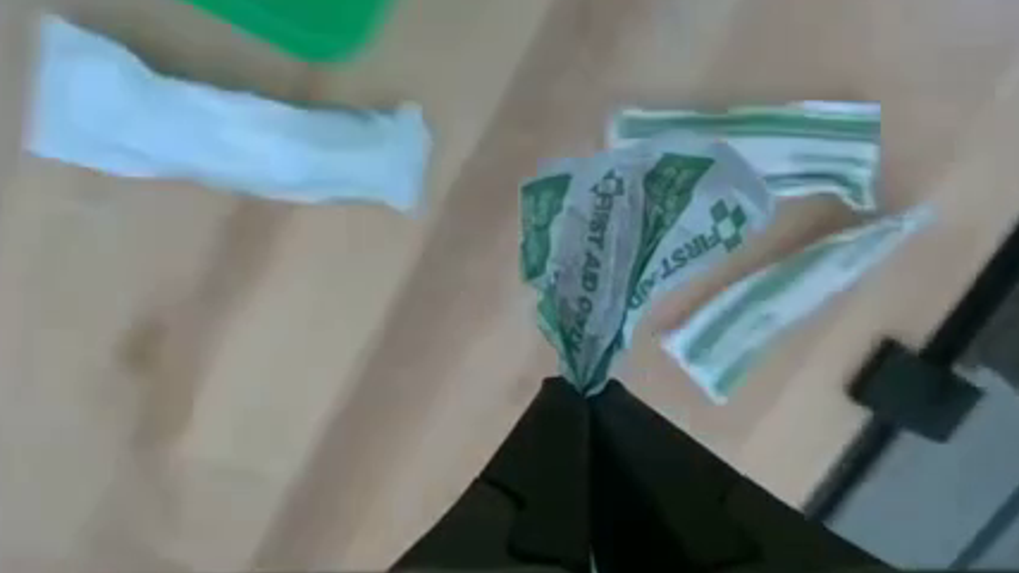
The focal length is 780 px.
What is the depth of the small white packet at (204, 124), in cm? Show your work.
Physical size ≈ 8.6 cm
Opposite edges: (36, 83), (423, 179)
Size in the image = √((423 - 36)² + (179 - 83)²) = 399 px
Depth = focal length × physical size / size in the image = 780 × 8.6 / 399 = 16.8 cm
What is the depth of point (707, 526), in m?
0.064
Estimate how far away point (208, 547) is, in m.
0.224
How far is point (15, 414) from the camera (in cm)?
19.2
